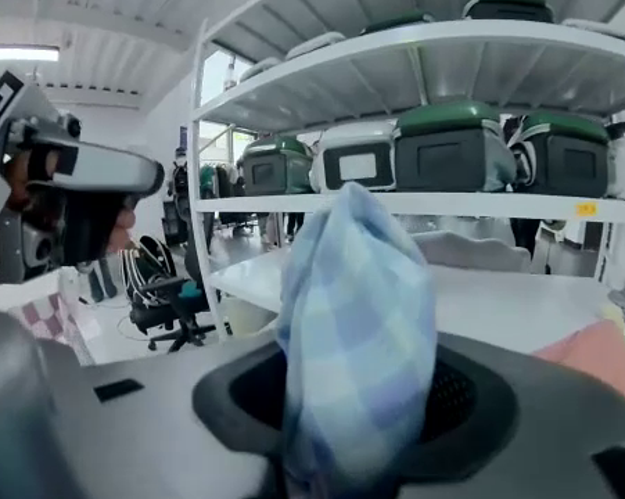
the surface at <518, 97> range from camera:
0.45 metres
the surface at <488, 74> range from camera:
0.38 metres
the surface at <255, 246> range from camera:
3.33 metres
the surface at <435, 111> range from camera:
0.39 metres
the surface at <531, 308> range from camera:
0.48 metres
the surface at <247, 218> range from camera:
4.54 metres
